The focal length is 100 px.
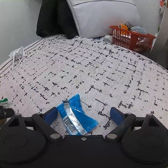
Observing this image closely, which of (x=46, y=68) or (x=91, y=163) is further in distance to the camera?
(x=46, y=68)

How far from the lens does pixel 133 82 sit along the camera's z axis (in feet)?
0.606

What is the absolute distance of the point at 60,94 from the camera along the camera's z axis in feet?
0.581

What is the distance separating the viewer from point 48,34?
15.29 inches

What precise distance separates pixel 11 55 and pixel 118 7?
484 mm

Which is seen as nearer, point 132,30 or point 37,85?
point 37,85

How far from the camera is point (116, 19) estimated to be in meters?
0.329

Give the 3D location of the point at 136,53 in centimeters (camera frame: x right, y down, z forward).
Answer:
(15.7, -9.2, 24.8)

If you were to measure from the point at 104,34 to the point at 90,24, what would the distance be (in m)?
0.074

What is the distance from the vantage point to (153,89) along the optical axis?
165 mm

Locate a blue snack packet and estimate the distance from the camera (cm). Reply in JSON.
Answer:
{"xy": [76, 115], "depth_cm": 13.0}

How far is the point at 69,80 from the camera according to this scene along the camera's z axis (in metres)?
0.200

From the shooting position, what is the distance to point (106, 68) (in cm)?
22.3

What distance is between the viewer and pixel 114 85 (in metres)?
0.186

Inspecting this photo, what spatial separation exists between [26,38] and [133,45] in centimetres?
131.9

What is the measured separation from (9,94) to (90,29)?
344 mm

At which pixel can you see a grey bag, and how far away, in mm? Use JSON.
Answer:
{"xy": [102, 16], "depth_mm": 311}

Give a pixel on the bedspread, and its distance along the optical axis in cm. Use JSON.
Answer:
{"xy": [94, 67], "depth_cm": 22.4}

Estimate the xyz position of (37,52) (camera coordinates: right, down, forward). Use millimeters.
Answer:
(-168, -115, 305)

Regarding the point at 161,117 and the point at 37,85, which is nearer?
the point at 161,117

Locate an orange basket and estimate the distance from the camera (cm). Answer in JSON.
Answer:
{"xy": [131, 37], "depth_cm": 25.0}
